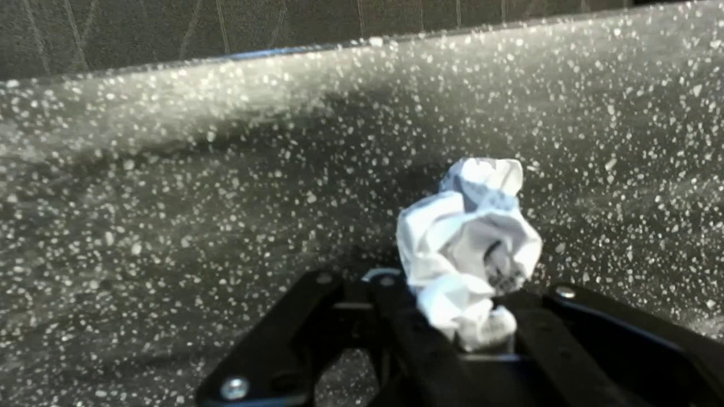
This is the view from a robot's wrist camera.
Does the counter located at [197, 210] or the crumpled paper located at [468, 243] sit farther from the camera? the counter
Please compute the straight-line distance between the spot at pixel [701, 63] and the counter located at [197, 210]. around 20.6 cm
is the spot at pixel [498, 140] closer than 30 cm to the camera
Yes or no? yes
